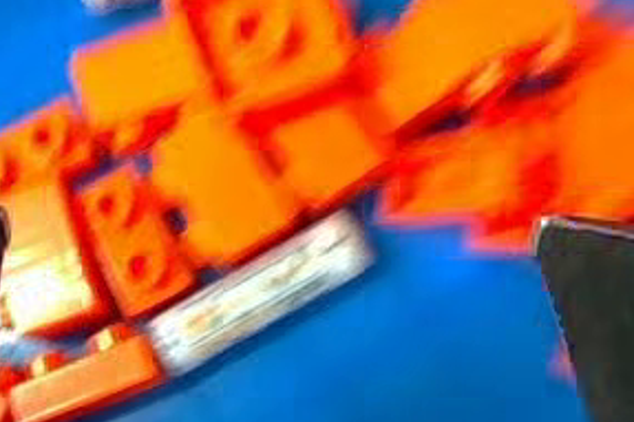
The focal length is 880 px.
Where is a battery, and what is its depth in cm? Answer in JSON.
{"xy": [266, 290], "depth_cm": 17.3}
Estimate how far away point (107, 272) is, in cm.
18.2
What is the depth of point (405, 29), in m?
0.177
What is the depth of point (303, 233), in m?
0.176
